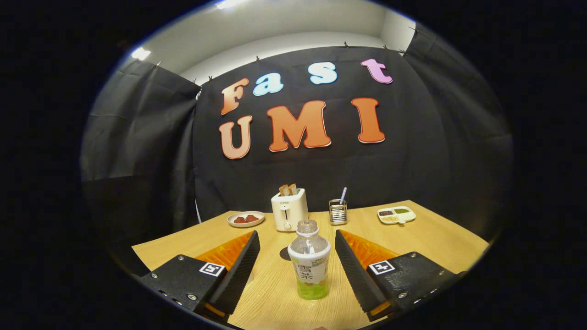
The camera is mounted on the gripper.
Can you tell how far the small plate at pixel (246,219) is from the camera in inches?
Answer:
Roughly 24.9 inches.
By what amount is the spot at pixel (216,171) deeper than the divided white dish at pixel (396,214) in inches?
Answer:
17.9 inches, approximately.
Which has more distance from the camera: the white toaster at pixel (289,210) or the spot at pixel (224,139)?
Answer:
The spot at pixel (224,139).
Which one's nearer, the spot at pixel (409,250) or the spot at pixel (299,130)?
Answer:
The spot at pixel (409,250) is in front.
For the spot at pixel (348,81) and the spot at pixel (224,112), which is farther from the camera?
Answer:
My answer is the spot at pixel (224,112).
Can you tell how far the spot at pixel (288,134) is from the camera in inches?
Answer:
29.5 inches.
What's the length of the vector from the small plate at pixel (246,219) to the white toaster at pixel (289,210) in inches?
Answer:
About 10.1 inches apart.
